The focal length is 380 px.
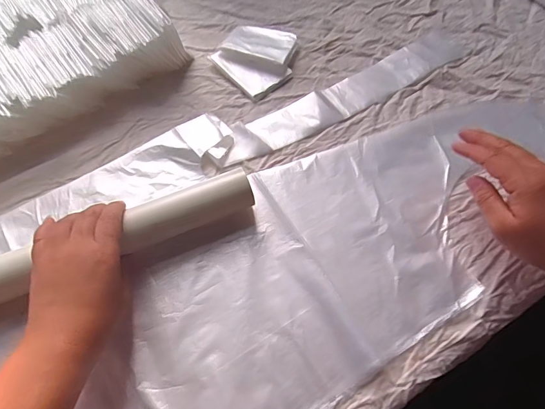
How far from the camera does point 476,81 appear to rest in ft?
1.538

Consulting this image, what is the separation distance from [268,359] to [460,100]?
0.364 metres

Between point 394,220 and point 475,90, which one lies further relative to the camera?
point 475,90

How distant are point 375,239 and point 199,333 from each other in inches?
7.32

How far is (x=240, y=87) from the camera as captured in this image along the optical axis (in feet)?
1.496

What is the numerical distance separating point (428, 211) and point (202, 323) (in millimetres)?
245

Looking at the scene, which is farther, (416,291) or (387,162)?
(387,162)

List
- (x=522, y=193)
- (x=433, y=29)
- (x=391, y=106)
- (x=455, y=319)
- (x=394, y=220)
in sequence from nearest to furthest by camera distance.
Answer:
1. (x=522, y=193)
2. (x=455, y=319)
3. (x=394, y=220)
4. (x=391, y=106)
5. (x=433, y=29)

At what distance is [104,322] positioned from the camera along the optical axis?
279 mm

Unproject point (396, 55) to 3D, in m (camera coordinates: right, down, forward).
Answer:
(0.155, -0.185, 0.480)

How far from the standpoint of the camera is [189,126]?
1.369 ft

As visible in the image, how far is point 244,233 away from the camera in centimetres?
37.4

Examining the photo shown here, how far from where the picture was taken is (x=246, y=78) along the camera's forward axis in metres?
0.459

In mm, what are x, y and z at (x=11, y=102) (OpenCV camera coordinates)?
(-262, -102, 377)

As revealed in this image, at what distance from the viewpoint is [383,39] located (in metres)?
0.498

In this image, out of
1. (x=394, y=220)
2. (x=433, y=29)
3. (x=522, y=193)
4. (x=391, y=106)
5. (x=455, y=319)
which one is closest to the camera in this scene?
(x=522, y=193)

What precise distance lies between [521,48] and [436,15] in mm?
113

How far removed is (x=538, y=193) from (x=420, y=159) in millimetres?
132

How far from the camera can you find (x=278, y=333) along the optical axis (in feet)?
1.092

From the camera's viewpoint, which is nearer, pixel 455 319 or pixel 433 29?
pixel 455 319

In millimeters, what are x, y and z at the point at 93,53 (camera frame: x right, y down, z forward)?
(-195, -163, 409)

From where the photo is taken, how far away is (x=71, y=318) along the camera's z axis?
26.3 cm

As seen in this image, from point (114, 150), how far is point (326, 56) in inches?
11.11
